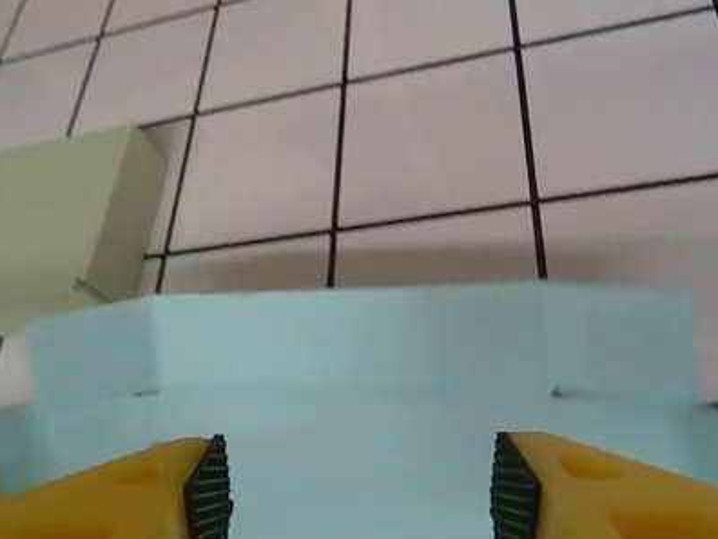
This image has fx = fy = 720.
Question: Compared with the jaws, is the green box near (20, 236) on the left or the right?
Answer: Left.

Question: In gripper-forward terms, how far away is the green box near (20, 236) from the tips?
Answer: 26.7 cm.

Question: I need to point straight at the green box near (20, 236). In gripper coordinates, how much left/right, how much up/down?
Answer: Left: 17.6 cm, down: 11.2 cm.

